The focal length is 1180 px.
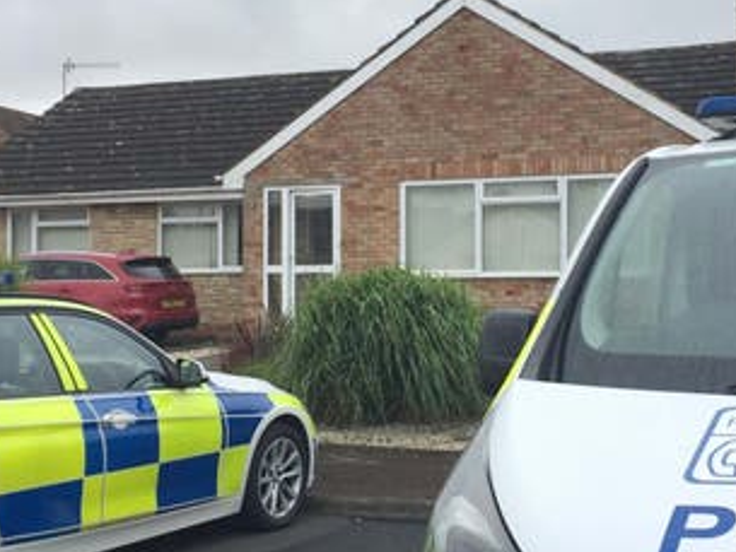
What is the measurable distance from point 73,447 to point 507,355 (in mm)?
3003

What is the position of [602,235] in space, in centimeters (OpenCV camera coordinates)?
(58, -10, 292)

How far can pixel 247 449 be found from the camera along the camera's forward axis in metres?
6.42

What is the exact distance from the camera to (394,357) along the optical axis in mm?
10240

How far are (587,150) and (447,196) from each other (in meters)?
1.98

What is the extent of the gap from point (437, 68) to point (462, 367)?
20.3ft

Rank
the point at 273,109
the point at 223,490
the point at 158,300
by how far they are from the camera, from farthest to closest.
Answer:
1. the point at 273,109
2. the point at 158,300
3. the point at 223,490

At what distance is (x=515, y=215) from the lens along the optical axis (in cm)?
1506

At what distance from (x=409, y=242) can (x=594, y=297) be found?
1298 cm

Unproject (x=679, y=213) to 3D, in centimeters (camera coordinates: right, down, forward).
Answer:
(79, -16, 295)

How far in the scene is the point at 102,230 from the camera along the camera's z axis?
20.6 m

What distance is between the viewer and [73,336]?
5.85m

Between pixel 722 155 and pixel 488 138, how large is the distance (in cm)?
1223

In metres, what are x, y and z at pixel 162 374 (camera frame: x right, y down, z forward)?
(-1.04, 0.50, 6.11)

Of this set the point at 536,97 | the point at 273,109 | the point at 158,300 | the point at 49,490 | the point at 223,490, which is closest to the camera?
the point at 49,490

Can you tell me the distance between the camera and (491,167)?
15.1 meters

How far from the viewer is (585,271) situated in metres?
2.81

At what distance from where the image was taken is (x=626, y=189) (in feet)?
10.1

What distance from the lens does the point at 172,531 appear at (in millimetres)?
6184

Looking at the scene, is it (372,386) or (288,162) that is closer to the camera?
(372,386)

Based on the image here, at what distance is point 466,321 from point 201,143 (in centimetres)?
1109

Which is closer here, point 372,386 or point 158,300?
point 372,386

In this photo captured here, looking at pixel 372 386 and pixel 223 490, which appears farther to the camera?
pixel 372 386
